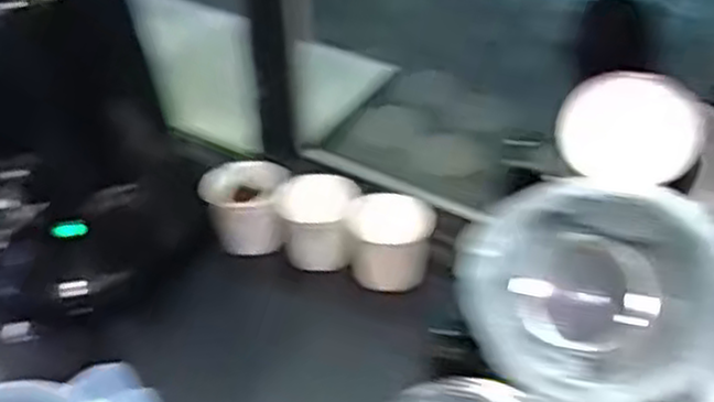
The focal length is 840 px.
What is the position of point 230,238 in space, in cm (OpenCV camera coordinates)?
(-13.1, 3.9, 87.3)

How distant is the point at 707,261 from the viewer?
0.366 meters

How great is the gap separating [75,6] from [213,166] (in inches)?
7.98

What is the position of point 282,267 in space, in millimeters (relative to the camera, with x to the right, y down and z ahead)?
(-80, 71, 899)

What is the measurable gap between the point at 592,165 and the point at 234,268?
556 millimetres

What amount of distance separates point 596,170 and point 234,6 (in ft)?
1.755

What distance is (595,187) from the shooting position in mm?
405

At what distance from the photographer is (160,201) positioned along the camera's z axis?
2.683 feet

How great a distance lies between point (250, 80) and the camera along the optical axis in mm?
907

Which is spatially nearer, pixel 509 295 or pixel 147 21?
pixel 509 295

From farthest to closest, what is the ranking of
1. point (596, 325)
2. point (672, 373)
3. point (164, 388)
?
point (164, 388) → point (596, 325) → point (672, 373)

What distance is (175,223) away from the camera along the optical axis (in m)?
0.847

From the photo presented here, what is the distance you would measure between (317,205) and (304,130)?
191 mm

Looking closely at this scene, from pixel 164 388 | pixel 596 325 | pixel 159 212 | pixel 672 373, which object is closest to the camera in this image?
pixel 672 373

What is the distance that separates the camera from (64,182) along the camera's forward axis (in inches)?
30.84

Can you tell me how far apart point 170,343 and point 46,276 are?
5.51 inches

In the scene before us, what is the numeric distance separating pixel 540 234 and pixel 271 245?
46.2 centimetres

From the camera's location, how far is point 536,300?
43.7 cm

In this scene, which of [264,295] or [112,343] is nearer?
[112,343]

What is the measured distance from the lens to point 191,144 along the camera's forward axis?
82.7 centimetres

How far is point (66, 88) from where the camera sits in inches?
30.14

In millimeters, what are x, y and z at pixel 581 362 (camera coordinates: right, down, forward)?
(110, 79, 416)
